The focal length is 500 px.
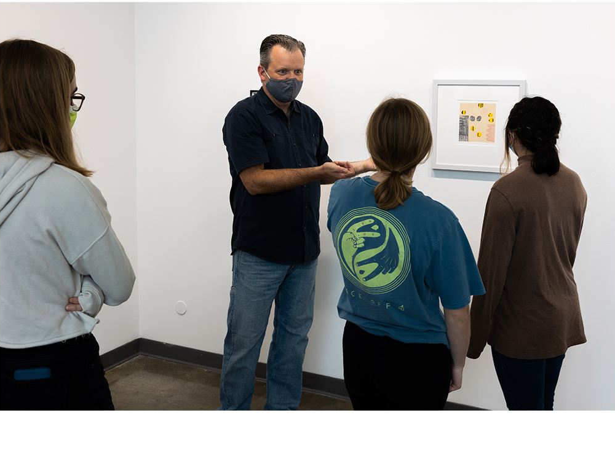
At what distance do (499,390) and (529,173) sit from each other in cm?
142

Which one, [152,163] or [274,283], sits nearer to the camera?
[274,283]

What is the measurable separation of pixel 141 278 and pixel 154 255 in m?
0.21

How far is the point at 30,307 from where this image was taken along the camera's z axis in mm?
1317

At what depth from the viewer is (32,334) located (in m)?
1.31

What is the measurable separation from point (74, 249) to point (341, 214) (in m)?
0.76

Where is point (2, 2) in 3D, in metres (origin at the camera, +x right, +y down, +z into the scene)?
(-1.55, -1.16, 2.54)

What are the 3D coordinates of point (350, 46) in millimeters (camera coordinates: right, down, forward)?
(234, -992, 2687)

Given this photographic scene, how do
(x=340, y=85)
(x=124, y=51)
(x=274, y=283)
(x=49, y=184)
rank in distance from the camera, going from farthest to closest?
(x=124, y=51), (x=340, y=85), (x=274, y=283), (x=49, y=184)

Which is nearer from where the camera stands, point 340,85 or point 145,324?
point 340,85

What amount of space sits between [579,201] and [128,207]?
108 inches

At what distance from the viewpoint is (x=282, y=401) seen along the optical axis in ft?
8.23

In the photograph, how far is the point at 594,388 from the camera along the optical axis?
2.39 metres

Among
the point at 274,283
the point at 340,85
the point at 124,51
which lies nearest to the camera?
the point at 274,283

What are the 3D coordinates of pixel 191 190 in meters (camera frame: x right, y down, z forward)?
(-0.76, -0.26, 3.26)

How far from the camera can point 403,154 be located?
143cm

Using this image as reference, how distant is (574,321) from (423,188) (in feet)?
3.59

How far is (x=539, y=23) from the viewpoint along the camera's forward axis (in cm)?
229

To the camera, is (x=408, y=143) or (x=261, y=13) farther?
(x=261, y=13)

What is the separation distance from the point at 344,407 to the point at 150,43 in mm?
2574

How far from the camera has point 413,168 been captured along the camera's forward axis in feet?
4.76

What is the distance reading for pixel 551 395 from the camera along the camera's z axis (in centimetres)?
180

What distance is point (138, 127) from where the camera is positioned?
11.1ft
